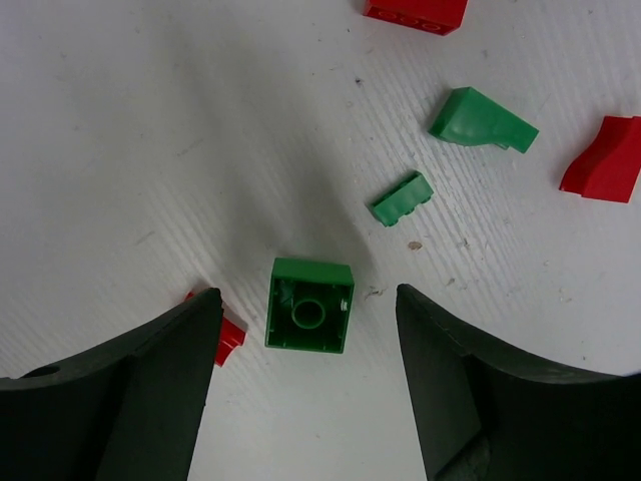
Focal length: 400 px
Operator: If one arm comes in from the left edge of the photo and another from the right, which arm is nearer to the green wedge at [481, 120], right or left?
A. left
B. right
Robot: B. right
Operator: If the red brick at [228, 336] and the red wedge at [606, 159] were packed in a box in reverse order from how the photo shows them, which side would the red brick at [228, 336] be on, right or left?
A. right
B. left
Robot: A. right
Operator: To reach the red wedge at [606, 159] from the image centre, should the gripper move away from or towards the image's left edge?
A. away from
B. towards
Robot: A. away from
